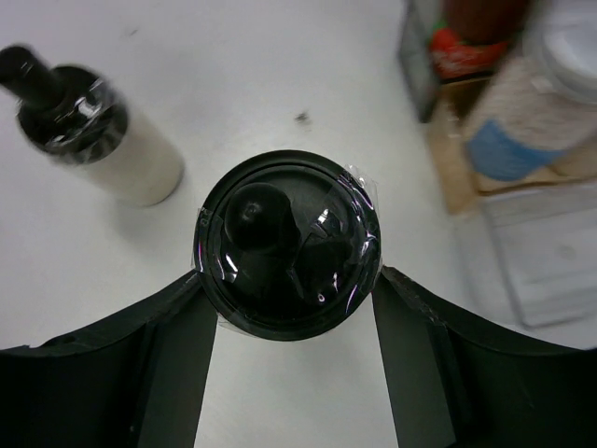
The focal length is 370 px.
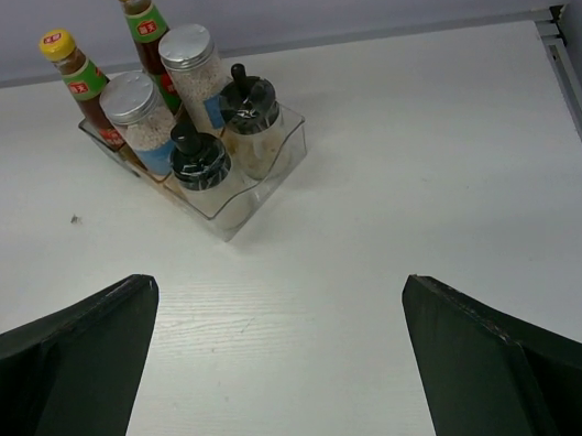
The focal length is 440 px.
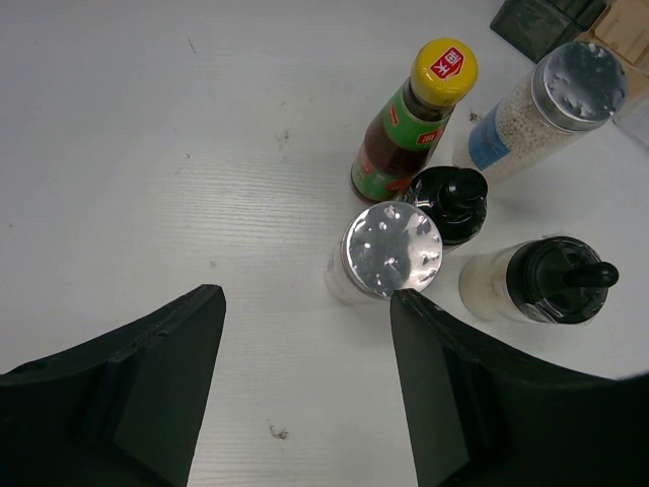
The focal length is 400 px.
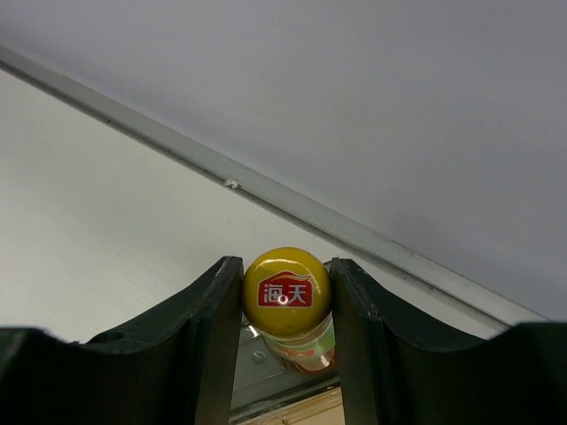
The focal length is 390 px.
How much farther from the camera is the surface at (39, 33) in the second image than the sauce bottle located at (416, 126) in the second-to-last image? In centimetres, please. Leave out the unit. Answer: 41.3
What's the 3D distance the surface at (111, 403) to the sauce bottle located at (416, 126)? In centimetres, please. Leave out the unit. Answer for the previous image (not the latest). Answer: 21.5
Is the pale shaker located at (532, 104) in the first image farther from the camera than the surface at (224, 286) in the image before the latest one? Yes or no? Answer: No
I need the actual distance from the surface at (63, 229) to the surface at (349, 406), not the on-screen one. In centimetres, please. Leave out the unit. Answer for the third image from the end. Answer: 40.6
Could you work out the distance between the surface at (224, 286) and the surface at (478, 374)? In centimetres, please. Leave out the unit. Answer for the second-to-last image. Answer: 31.0
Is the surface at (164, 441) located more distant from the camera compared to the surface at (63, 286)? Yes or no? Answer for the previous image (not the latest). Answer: No
